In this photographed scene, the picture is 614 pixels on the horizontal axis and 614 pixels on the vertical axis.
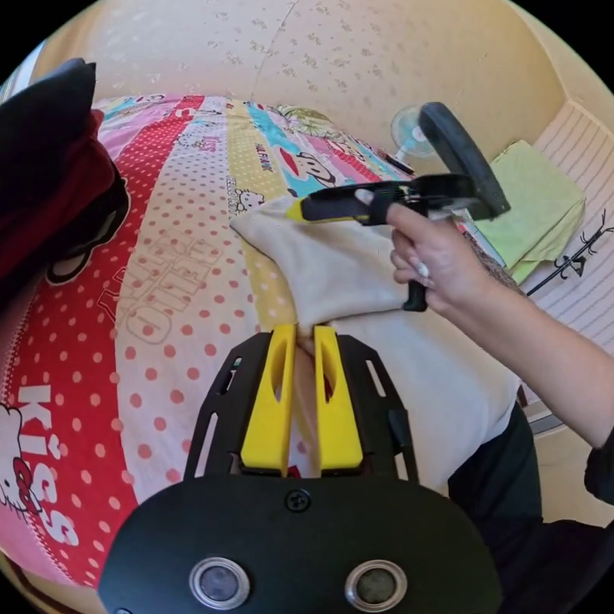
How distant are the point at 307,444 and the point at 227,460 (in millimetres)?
88

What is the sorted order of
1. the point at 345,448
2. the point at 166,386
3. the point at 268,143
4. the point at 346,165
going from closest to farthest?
the point at 345,448 → the point at 166,386 → the point at 268,143 → the point at 346,165

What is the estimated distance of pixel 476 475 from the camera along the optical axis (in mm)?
296

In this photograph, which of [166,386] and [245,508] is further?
[166,386]

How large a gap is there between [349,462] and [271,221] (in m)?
0.222

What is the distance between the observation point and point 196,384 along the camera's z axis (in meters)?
0.120

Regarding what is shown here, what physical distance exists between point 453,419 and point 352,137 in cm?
156.2

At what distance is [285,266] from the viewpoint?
204 millimetres

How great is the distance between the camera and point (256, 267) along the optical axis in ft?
0.673

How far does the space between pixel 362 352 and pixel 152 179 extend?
34.5cm

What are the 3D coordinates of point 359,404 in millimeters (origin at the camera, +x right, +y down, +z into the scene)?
(20, 36, 75)

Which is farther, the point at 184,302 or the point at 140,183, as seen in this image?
the point at 140,183

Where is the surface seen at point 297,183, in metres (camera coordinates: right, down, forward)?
(-0.018, -0.237, 0.388)

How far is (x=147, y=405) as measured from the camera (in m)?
0.099

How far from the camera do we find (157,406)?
10.2 centimetres

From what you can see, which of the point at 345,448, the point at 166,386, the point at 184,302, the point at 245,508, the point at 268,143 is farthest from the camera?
the point at 268,143

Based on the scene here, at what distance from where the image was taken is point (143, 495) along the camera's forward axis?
0.067 metres

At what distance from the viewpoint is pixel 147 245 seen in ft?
0.563

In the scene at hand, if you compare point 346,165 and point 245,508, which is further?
point 346,165

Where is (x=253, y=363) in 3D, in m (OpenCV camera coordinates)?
(-0.024, 0.025, 0.092)

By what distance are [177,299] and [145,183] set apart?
0.717 ft

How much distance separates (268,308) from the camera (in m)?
0.183

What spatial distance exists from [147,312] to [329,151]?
2.752 ft
